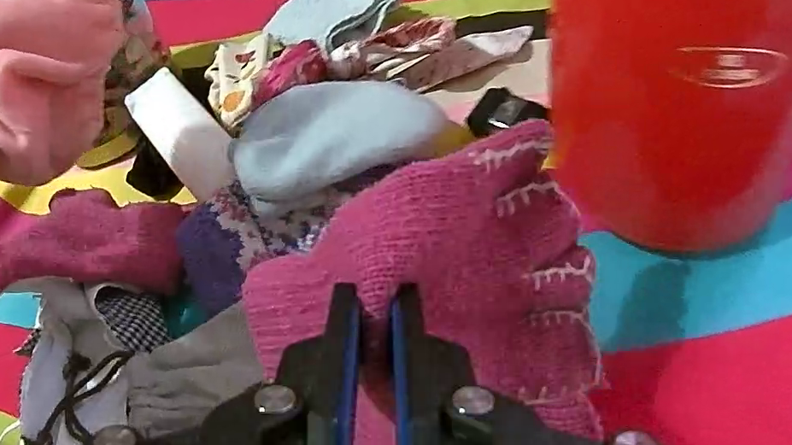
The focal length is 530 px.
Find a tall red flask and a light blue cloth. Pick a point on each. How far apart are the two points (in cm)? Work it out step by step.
Tall red flask: at (691, 2), depth: about 14.3 cm
Light blue cloth: at (311, 137), depth: about 27.0 cm
Difference in the image plane: about 14.1 cm
Depth difference = 27.0 - 14.3 = 12.7 cm
Straight-line distance = sqrt(difference in the image plane^2 + depth difference^2) = sqrt(14.1^2 + 12.7^2) = 19.0 cm
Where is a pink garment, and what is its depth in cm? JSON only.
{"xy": [478, 225], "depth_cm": 13.0}
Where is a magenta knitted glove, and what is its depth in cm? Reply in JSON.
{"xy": [88, 241], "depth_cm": 26.5}
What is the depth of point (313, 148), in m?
0.265
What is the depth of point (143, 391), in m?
0.220
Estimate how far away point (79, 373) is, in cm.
25.3
